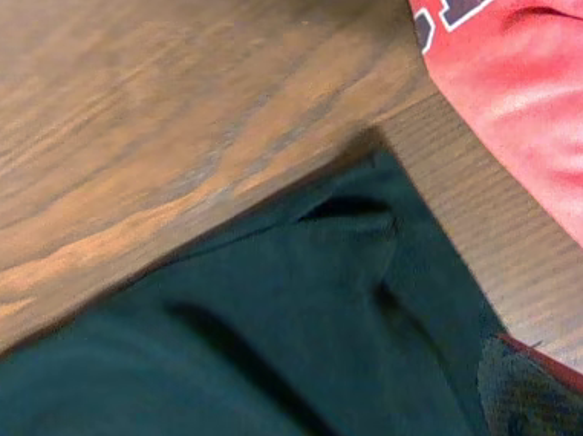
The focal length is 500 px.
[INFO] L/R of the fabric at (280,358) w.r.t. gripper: right
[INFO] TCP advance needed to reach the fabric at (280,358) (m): 0.125
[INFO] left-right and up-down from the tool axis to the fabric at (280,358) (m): right: 0.025, then down: 0.110
